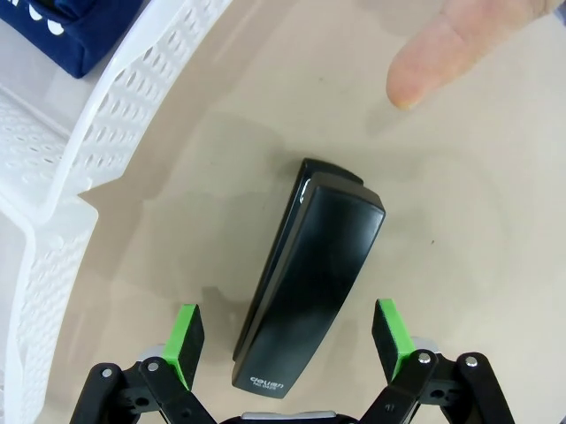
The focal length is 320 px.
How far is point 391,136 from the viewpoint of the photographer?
0.160m

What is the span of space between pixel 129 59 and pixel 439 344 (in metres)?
0.220

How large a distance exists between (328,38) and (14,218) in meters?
0.166

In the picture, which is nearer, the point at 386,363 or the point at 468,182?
the point at 386,363

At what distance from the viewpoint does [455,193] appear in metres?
0.166

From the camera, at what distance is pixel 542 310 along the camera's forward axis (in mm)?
182

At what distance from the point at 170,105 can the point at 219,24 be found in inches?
2.02

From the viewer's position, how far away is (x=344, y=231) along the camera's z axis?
10.9 centimetres

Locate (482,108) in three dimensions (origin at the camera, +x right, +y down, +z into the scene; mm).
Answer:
(118, -65, 158)

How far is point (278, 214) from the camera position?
164mm

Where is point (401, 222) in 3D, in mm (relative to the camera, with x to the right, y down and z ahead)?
(64, 2, 167)

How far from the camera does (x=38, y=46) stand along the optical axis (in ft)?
0.438

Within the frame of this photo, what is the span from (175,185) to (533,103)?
0.231 meters

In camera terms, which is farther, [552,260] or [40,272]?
[552,260]

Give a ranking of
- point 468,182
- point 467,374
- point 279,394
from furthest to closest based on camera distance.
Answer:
point 468,182 → point 279,394 → point 467,374

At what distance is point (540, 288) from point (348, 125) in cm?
18.7

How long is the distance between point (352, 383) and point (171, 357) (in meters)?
0.130

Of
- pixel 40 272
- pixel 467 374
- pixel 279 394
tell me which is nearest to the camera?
pixel 467 374

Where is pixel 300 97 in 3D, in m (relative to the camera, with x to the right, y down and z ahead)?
(0.009, -0.061, 0.155)

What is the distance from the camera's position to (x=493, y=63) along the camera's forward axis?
15.4cm

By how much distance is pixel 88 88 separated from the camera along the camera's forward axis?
0.148 m

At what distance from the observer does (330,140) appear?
159 millimetres

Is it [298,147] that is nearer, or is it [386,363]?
[386,363]
